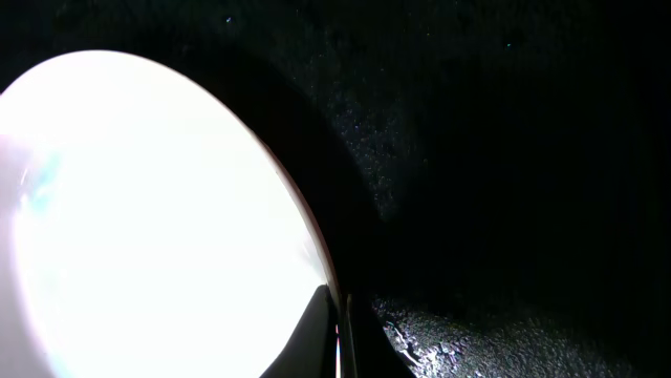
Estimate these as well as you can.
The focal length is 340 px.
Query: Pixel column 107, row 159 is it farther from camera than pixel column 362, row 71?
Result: yes
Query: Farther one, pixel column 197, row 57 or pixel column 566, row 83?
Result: pixel column 197, row 57
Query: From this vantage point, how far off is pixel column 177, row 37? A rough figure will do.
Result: 12 cm
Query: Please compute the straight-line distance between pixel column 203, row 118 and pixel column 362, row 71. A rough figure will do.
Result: 6 cm
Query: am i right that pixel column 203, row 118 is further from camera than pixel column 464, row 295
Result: yes
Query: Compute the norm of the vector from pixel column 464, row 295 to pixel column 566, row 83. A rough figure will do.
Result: 6 cm
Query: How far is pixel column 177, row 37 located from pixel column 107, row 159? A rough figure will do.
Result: 6 cm
